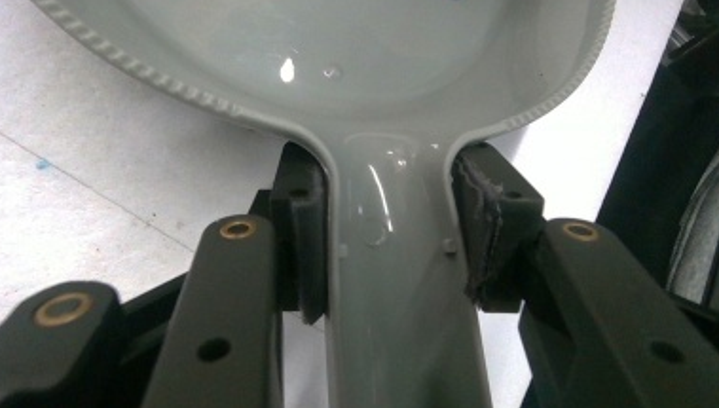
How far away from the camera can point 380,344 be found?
0.266ft

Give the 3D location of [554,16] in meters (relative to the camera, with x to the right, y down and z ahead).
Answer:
(0.058, -0.056, 0.122)

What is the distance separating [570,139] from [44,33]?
173mm

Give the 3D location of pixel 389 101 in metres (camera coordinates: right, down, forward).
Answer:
(0.009, -0.031, 0.123)

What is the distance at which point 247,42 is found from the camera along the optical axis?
11.2 centimetres

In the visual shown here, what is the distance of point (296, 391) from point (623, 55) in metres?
0.183

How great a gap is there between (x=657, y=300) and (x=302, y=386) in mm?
88

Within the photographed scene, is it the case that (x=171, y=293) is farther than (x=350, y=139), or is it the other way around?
(x=350, y=139)

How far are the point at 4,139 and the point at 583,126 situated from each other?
187 millimetres

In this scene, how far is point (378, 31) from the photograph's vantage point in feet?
0.418

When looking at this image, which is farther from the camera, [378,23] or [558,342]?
[378,23]

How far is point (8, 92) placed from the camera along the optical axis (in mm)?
104

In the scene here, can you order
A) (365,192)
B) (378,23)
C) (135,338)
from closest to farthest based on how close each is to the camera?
(135,338)
(365,192)
(378,23)

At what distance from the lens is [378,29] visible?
0.127m

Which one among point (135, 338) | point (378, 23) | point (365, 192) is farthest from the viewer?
point (378, 23)

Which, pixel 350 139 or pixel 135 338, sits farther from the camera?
pixel 350 139

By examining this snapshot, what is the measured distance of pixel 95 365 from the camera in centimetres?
5.1

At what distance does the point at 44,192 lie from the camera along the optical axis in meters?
0.103

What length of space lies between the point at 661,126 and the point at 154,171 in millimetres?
326

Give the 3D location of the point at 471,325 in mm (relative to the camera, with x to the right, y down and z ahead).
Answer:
(23, 25, 83)

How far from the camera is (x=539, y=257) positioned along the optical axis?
0.259 ft

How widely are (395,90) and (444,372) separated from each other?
0.269 ft

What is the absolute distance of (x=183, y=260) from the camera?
4.33 inches
